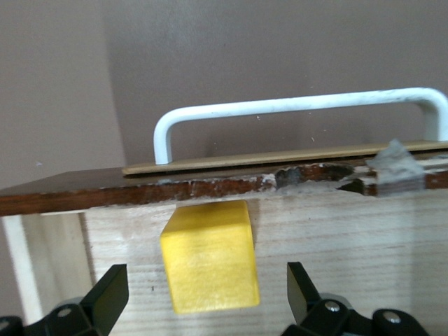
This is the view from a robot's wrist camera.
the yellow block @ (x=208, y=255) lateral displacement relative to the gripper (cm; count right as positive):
0.2
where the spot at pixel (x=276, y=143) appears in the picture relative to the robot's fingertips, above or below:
above
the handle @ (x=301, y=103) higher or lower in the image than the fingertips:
higher
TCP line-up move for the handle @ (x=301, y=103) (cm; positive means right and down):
5.1, -9.6
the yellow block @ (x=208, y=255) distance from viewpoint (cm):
13.4
